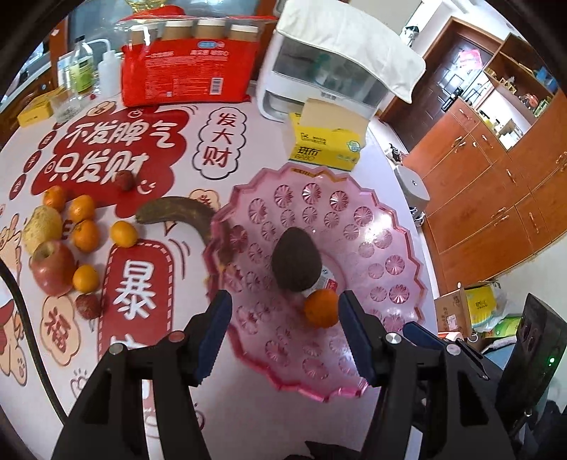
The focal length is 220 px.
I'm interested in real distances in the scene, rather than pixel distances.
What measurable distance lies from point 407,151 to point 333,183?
2.715 m

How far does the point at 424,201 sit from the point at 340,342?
1.247m

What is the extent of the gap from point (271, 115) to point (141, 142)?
0.265 meters

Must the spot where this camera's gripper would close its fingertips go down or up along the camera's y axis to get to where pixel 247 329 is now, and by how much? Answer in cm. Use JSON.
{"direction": "down", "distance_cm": 4.3}

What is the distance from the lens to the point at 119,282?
19.9 centimetres

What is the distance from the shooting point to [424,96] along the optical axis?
190.5 centimetres

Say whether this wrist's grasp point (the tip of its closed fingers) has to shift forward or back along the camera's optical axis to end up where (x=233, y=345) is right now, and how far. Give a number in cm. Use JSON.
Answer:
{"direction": "forward", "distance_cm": 2.4}

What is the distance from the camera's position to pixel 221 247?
0.637ft

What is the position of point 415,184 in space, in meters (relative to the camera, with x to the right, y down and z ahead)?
(0.832, -0.345, 1.144)

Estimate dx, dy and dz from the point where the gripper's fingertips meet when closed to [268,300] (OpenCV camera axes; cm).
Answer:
(-1.5, 3.2, 10.1)

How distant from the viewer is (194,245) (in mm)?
252

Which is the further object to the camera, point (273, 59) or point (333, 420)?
point (273, 59)

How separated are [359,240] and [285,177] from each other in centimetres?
14.1

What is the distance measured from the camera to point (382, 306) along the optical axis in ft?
0.847

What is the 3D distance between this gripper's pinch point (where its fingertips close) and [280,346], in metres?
0.091

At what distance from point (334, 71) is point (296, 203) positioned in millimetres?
288

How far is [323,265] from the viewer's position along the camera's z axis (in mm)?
289

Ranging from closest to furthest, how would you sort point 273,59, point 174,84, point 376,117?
point 273,59 < point 174,84 < point 376,117

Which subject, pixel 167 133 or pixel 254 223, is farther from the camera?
pixel 167 133

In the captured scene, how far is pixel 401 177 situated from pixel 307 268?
118.9cm

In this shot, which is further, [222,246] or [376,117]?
[376,117]

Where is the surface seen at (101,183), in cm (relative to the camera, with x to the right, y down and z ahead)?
(-27.5, -8.6, 23.9)

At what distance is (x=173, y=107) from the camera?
35.7 cm

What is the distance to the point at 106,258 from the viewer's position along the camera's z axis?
20.4cm

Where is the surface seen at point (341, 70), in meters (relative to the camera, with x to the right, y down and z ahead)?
(0.113, -0.325, 0.312)

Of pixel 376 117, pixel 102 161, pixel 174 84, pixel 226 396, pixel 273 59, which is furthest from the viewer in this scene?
pixel 376 117

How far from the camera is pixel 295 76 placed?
1.047 ft
